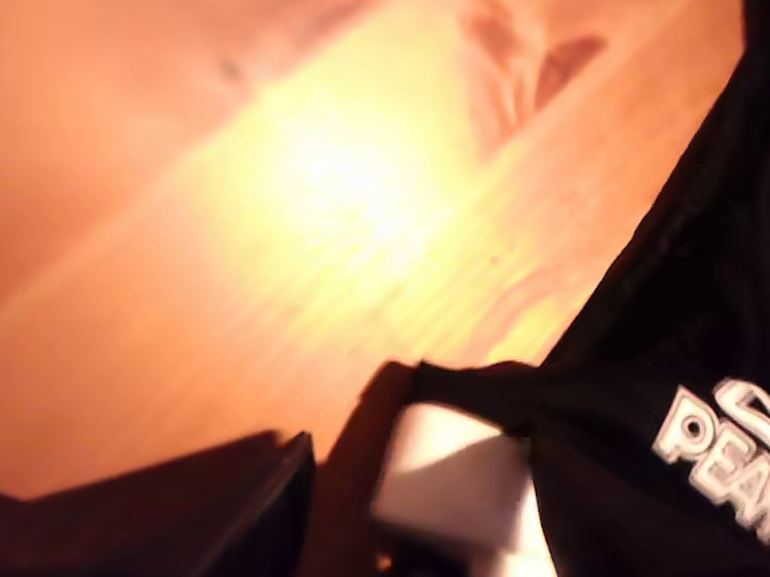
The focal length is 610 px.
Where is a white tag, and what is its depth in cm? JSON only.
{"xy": [465, 502], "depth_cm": 13.5}
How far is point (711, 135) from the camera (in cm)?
18.9
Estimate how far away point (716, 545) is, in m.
0.082
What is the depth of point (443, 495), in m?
0.135
